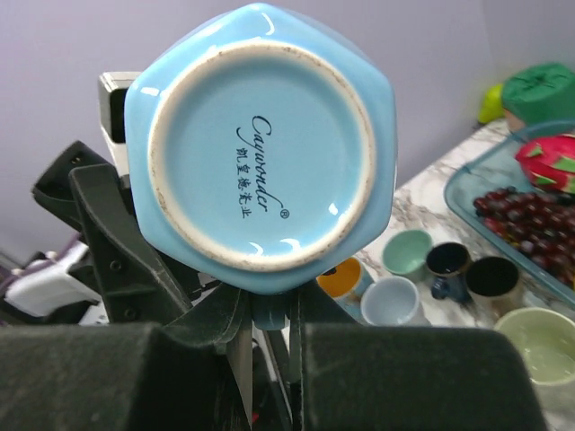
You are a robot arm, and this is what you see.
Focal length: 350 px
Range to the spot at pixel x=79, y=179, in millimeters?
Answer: About 200 millimeters
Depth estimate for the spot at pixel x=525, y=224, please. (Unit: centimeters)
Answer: About 49.9 centimeters
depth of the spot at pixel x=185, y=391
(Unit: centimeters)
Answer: About 5.3 centimeters
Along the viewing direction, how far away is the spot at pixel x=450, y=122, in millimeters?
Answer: About 814 millimeters
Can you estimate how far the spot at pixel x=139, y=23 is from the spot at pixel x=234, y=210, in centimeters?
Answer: About 61.7 centimeters
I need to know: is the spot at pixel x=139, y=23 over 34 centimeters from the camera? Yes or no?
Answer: Yes
